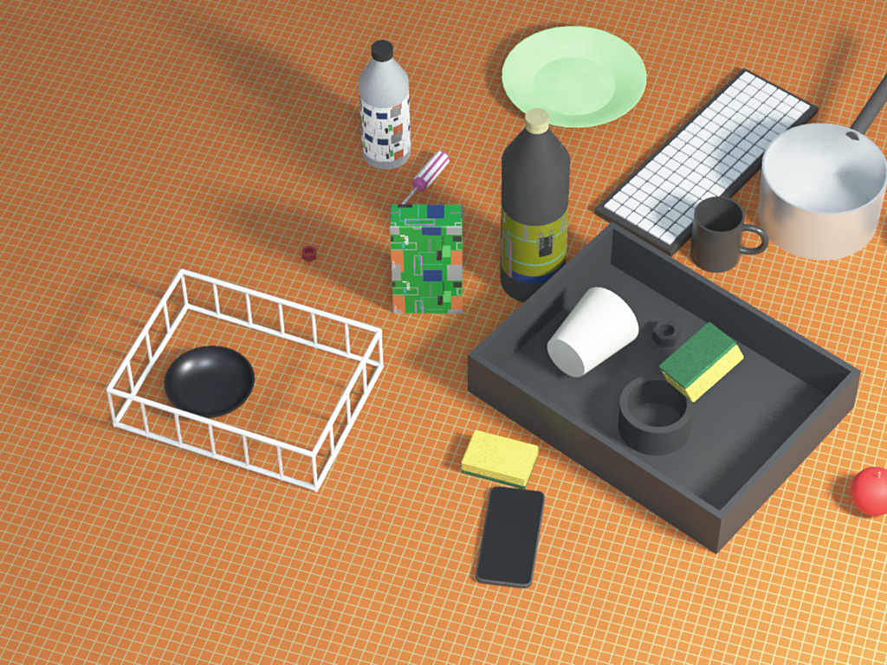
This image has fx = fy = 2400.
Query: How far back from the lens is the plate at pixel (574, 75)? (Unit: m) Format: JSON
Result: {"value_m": 3.50}
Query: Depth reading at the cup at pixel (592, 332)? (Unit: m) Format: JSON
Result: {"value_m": 3.09}
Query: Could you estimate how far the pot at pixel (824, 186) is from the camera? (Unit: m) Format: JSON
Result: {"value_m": 3.35}
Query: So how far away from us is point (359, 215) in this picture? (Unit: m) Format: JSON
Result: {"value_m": 3.33}
